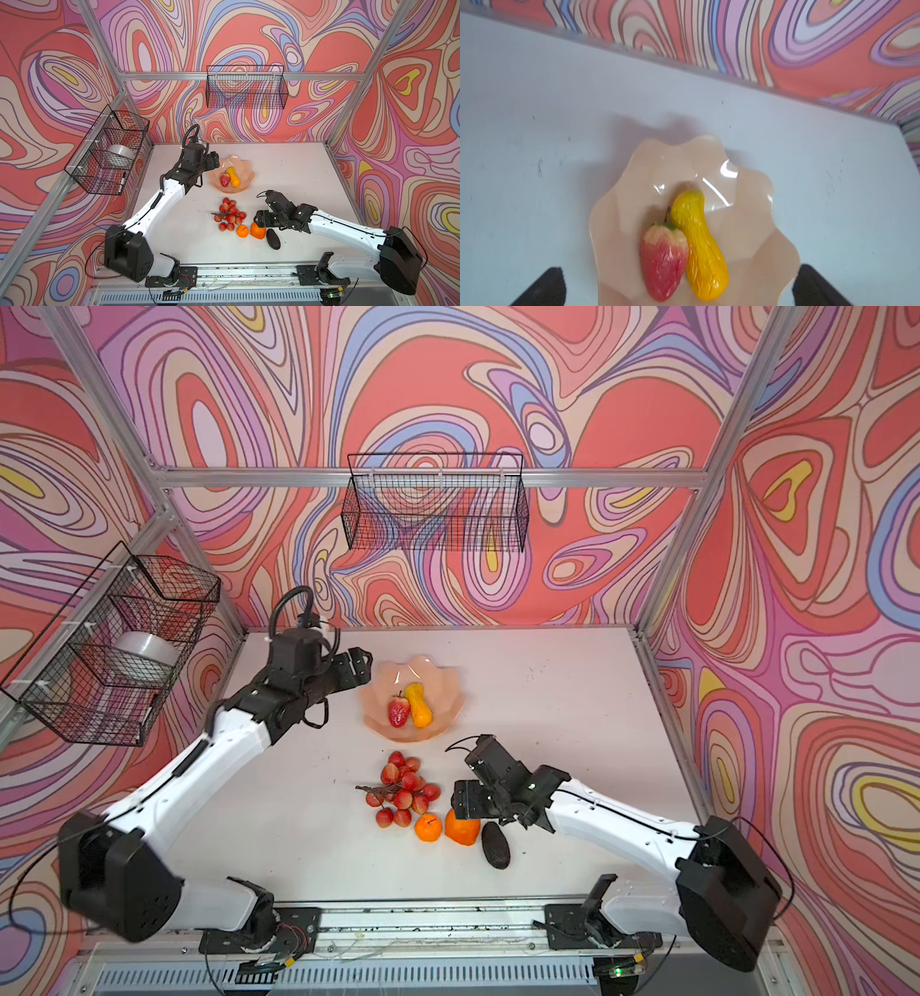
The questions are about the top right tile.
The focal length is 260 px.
| estimated depth of the yellow gourd located at column 703, row 249 | 30.3cm |
| more distant of the strawberry-shaped fruit located at column 663, row 260 / the peach fruit bowl located at column 744, row 249 | The peach fruit bowl |
| line length the peach fruit bowl located at column 744, row 249 to the strawberry-shaped fruit located at column 663, row 260 | 12.9cm |
